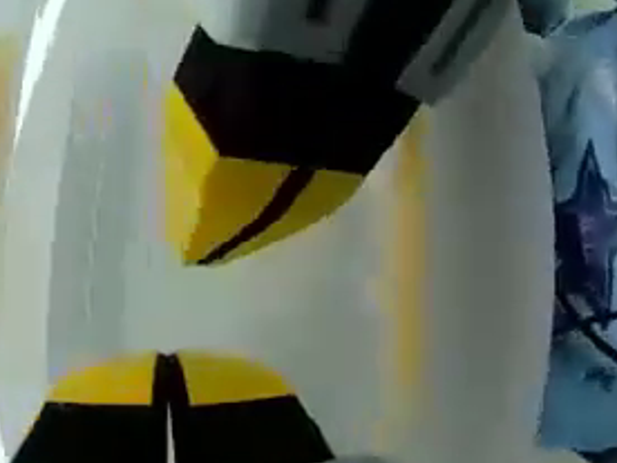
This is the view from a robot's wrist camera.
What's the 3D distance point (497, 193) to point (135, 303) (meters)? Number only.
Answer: 0.194
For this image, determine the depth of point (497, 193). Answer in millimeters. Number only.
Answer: 249
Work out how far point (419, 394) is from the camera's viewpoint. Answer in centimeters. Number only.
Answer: 22.8
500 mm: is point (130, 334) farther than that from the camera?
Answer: no
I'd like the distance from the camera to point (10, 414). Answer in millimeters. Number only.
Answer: 178
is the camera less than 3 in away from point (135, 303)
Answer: no
